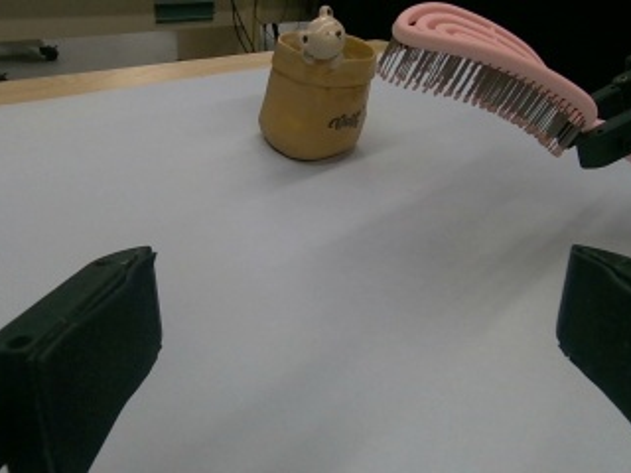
Say the depth of the pink hairbrush seen at (478,75). Reply in plain English.

21.6 cm, roughly.

Could you check which is nearer to the camera, point (395,144) or point (533,324)? Reply in plain English.

Point (533,324), I think.

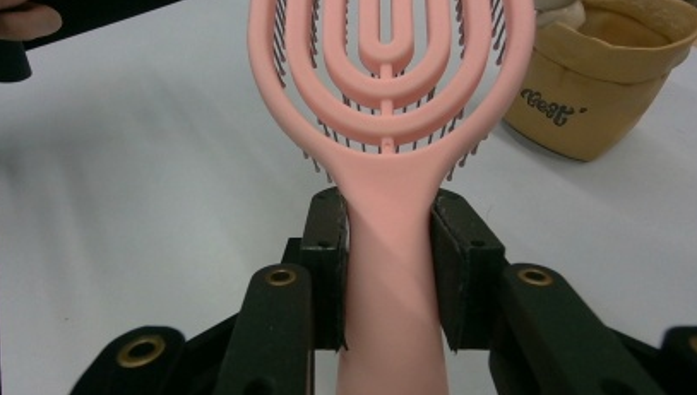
Say the depth of the brush handle seen at (393,272). Reply in plain English.

7.4 cm, roughly.

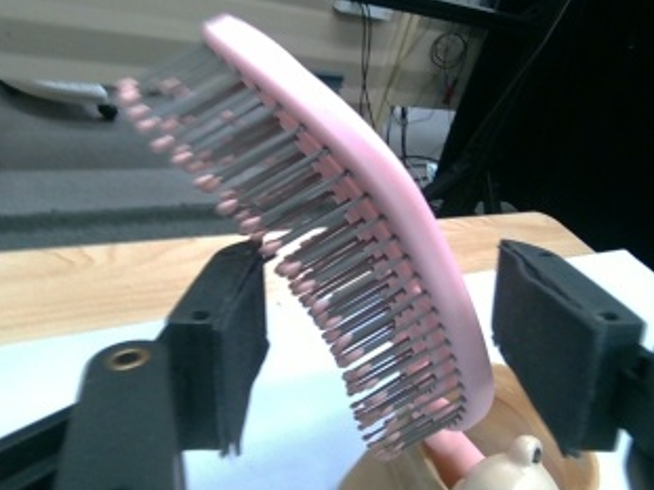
Say the depth of point (80,106). Reply in plain English.

169.6 cm, roughly.

